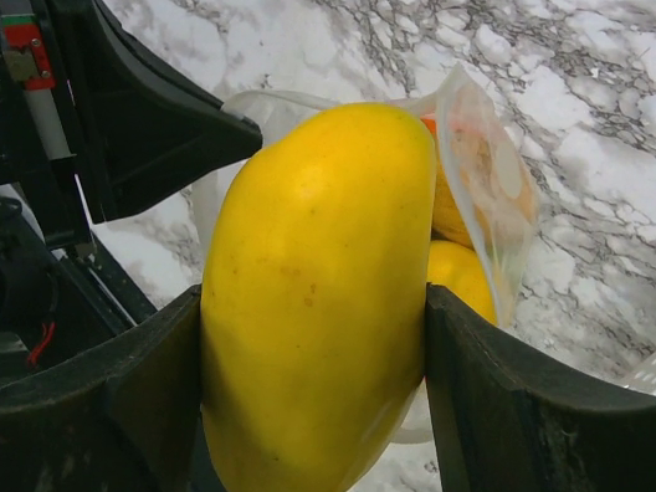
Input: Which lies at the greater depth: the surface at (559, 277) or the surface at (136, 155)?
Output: surface at (559, 277)
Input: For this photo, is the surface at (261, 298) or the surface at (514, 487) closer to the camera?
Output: surface at (514, 487)
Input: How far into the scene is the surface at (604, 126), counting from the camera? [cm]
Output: 37.0
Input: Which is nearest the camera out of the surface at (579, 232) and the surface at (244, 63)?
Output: surface at (579, 232)
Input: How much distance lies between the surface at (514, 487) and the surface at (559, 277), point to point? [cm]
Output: 33.3
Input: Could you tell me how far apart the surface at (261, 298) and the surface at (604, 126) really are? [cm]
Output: 36.7
